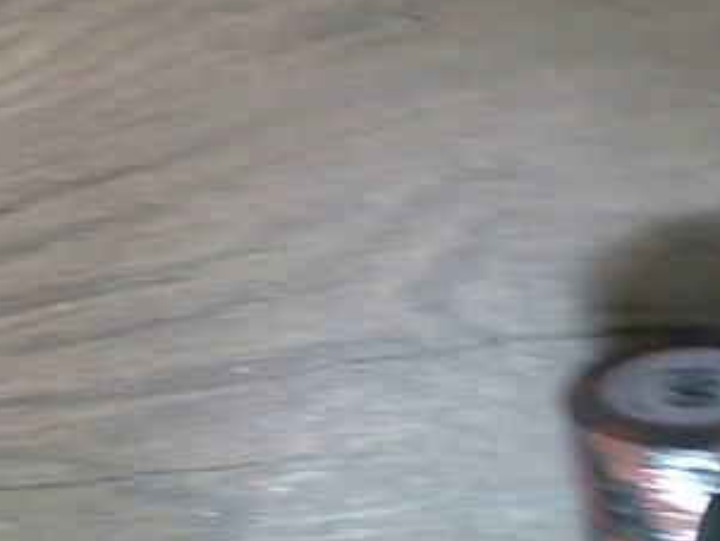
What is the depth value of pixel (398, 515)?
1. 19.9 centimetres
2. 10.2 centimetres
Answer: 1
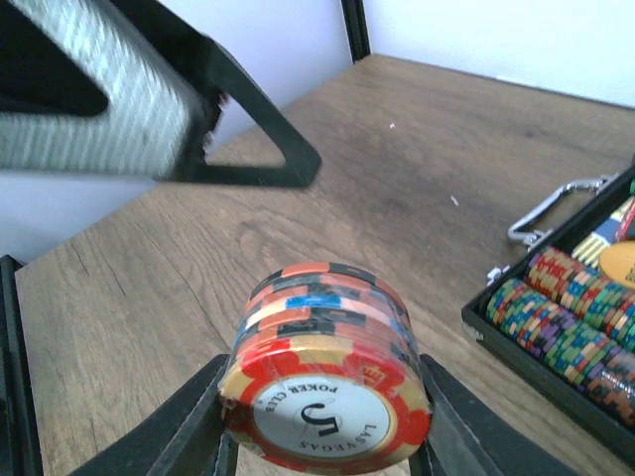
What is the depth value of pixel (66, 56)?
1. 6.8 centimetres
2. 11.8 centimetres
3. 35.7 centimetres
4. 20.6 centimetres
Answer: 1
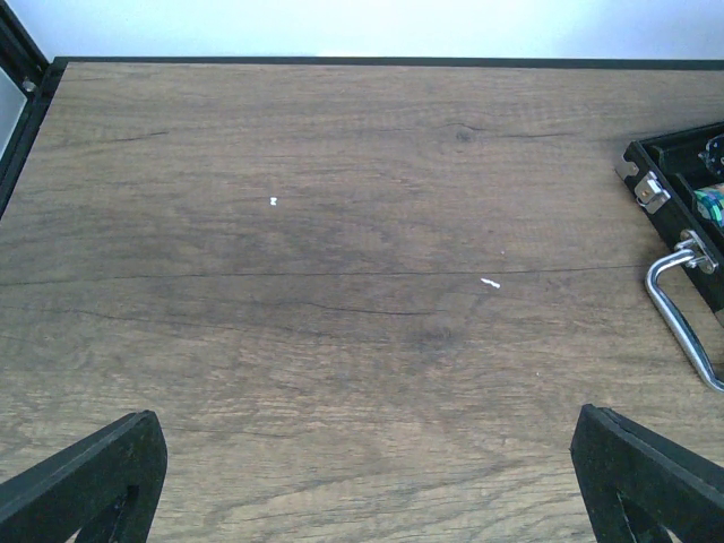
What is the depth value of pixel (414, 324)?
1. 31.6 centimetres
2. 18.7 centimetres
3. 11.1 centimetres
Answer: 1
